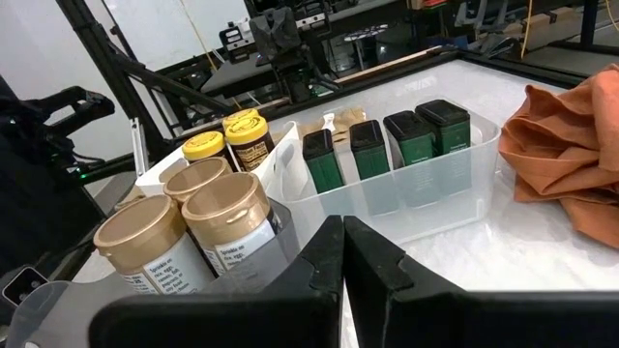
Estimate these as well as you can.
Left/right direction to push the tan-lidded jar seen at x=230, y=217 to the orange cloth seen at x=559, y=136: right.
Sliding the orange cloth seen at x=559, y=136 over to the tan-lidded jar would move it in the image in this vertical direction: down.
